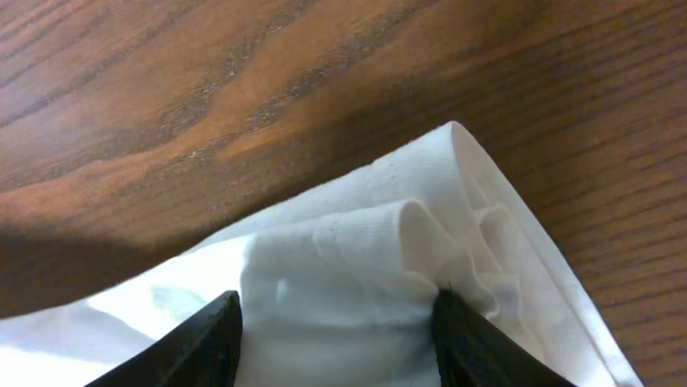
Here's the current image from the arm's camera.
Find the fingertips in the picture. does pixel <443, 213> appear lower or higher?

higher

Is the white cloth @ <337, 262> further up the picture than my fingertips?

yes

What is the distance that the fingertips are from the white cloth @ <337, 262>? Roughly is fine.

2 cm

